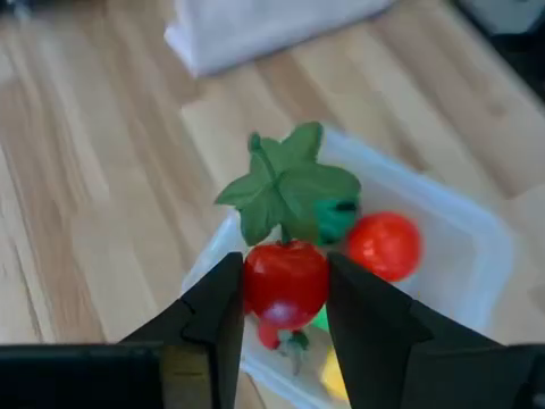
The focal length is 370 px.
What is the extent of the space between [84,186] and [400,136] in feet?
0.96

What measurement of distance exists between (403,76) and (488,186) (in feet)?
0.44

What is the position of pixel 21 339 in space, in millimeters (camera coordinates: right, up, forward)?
(-195, -104, 274)

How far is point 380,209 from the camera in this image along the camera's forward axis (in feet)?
1.06

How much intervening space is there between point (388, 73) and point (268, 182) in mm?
325

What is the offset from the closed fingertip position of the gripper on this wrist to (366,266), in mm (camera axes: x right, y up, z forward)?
(62, -25, 158)

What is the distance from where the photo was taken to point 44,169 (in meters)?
0.33

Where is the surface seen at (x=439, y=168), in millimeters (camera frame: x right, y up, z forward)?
(153, 33, 342)

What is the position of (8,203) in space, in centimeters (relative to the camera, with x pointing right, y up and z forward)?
(-23.0, 0.0, 30.8)

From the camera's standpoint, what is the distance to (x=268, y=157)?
0.10 metres

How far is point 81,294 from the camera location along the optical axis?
0.942 ft

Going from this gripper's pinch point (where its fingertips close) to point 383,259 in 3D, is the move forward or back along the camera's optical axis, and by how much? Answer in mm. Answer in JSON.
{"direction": "forward", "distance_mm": 154}

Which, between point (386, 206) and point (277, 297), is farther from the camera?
point (386, 206)

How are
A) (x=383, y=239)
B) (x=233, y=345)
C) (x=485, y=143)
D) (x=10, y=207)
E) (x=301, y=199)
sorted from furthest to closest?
(x=485, y=143) → (x=10, y=207) → (x=383, y=239) → (x=301, y=199) → (x=233, y=345)

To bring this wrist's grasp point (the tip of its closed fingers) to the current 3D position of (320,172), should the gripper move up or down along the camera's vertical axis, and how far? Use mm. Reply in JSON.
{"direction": "up", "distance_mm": 29}

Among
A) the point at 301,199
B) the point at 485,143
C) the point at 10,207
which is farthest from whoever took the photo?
the point at 485,143

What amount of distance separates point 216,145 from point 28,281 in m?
0.19

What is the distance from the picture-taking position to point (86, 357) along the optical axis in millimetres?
33

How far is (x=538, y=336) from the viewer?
0.30m

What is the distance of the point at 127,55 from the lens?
1.215 feet

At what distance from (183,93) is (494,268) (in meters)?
0.32

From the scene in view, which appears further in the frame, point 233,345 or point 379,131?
point 379,131

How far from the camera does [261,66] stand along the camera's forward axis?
0.38 meters

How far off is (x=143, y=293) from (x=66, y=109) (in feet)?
0.66

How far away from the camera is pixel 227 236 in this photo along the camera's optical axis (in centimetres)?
30.9

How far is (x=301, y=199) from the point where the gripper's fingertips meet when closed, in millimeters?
24

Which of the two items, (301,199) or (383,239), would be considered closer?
(301,199)
